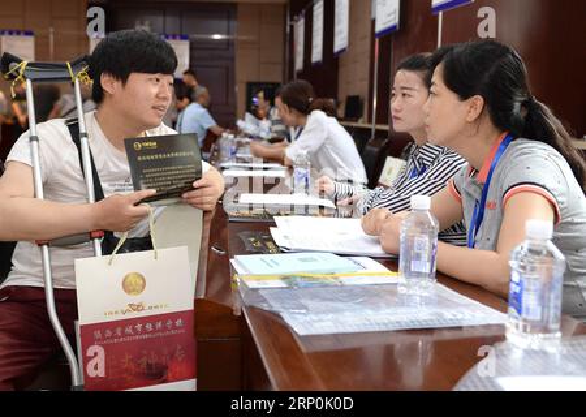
Question: the seated woman in background near (421, 153) further than 2 m from cam
Answer yes or no.
Answer: yes

Question: closest to cam between the striped shirt near (414, 183) and the paper document near (298, 280)?
Answer: the paper document

Question: Could you work out the distance between the seated woman in background near (421, 153) and the striped shirt near (414, 183)?
Answer: roughly 0.13 m

Question: how far away is the clear water bottle near (535, 288) from the camera in this shot
Answer: roughly 1.54 m

Question: Is the paper on table near (374, 310) at less than 3 m from the camera? Answer yes or no.
Answer: yes

Question: Where along the depth axis is the spot at pixel (413, 120), counting from the camera?
Answer: roughly 2.80 m

Question: Which object lies further away from the lens, the spot at pixel (51, 192) or the spot at pixel (209, 321)?
Answer: the spot at pixel (51, 192)

